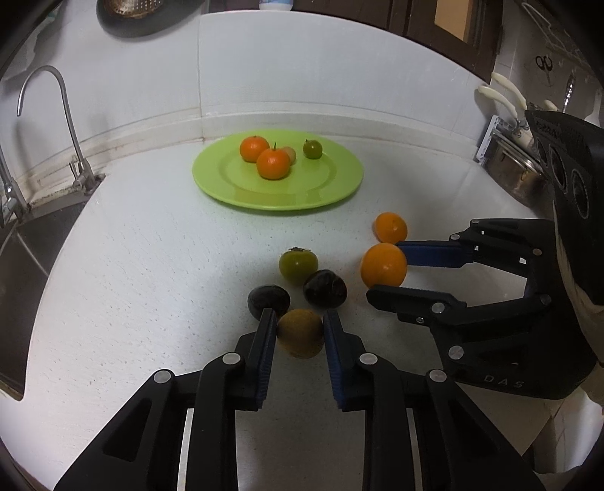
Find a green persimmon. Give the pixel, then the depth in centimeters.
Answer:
(298, 266), 16.8 centimeters

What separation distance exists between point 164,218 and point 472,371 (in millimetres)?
278

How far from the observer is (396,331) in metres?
0.161

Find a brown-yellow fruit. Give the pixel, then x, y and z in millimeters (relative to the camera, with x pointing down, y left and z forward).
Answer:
(300, 333), at (40, -1, 116)

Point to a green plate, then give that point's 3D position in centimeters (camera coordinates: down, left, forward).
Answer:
(234, 196), at (-6.0, 6.5, 22.1)

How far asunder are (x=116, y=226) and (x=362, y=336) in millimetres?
279

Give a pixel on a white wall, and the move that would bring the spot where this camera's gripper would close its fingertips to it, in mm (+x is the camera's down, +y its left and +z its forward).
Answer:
[321,68], offset (-370, -40, 182)

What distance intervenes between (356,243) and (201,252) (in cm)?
14.6

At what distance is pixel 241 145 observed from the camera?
0.281m

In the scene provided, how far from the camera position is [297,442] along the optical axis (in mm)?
106

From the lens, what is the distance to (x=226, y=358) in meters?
0.078

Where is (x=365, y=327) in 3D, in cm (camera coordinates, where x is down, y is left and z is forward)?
(5.3, -5.0, 16.2)

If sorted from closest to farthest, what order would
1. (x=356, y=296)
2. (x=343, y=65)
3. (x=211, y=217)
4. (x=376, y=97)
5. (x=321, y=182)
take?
1. (x=356, y=296)
2. (x=211, y=217)
3. (x=321, y=182)
4. (x=343, y=65)
5. (x=376, y=97)

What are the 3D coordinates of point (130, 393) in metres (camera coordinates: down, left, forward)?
(0.094, 0.116, 0.107)

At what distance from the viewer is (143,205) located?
23.3 cm

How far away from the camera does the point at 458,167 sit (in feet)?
1.395

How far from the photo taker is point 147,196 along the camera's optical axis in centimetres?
24.4

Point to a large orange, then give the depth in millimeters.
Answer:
(383, 265), 142 millimeters

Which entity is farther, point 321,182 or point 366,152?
point 366,152

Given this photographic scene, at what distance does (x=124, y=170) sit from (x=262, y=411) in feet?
1.332

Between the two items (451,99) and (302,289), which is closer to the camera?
(302,289)

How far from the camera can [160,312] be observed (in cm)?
15.2

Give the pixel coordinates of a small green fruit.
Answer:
[312,148]
